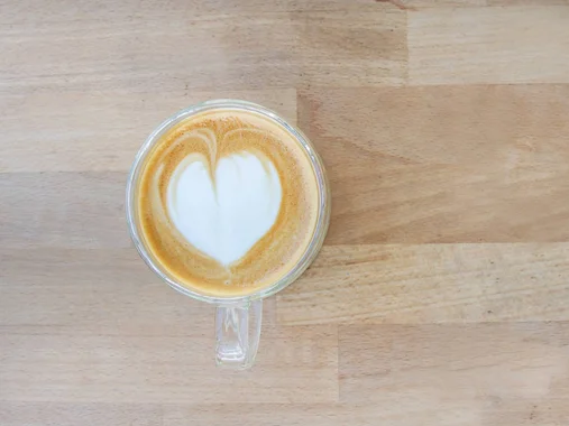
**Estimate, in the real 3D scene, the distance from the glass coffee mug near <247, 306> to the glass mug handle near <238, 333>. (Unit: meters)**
0.013

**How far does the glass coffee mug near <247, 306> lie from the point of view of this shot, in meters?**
0.530

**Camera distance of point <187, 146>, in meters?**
0.527

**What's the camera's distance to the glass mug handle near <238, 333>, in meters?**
0.531

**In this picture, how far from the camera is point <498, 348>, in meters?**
0.552

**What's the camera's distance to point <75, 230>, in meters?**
0.562

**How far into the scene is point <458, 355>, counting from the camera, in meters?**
0.552

